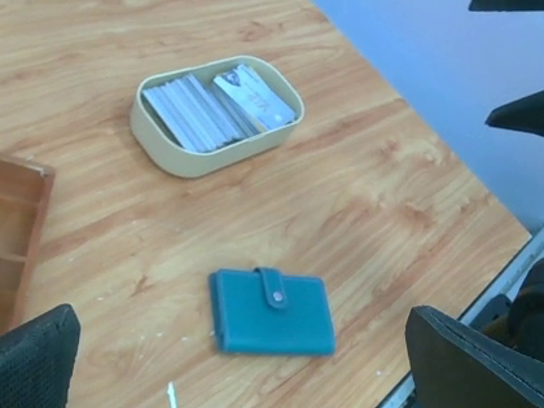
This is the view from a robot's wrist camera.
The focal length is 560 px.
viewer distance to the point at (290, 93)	62.3 centimeters
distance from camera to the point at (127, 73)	59.2 centimeters
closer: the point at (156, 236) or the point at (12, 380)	the point at (12, 380)
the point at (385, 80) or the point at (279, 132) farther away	the point at (385, 80)
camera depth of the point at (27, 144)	48.6 centimeters
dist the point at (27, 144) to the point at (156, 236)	13.9 centimeters
